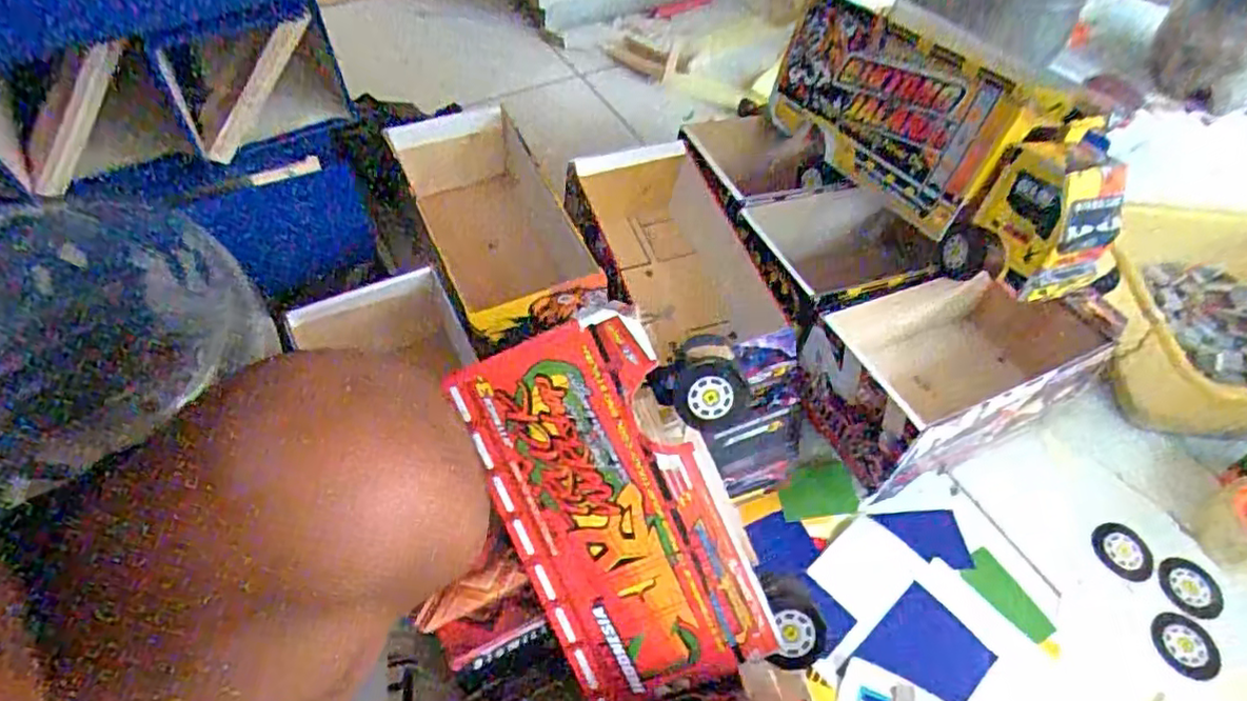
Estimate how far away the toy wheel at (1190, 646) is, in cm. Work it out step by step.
Endpoints: (1152, 619), (1218, 673)
True span ≈ 7.7 cm
Apparent span = √((1218 - 1152)² + (673 - 619)²) = 85 px
Focal length ≈ 690 px
Depth = focal length · true span / apparent span = 690 · 7.7 / 85 = 62.5 cm
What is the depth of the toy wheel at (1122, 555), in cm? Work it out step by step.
Endpoints: (1097, 526), (1149, 577)
True span ≈ 7.2 cm
Apparent span = √((1149 - 1097)² + (577 - 526)²) = 73 px
Depth = focal length · true span / apparent span = 690 · 7.2 / 73 = 68.1 cm
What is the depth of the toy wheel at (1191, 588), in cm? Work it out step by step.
Endpoints: (1160, 564), (1222, 611)
True span ≈ 7.5 cm
Apparent span = √((1222 - 1160)² + (611 - 564)²) = 78 px
Depth = focal length · true span / apparent span = 690 · 7.5 / 78 = 66.3 cm
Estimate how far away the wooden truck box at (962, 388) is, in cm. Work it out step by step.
Endpoints: (817, 429), (1093, 292)
True span ≈ 28.6 cm
Apparent span = √((1093 - 817)² + (429 - 292)²) = 308 px
Depth = focal length · true span / apparent span = 690 · 28.6 / 308 = 64.1 cm
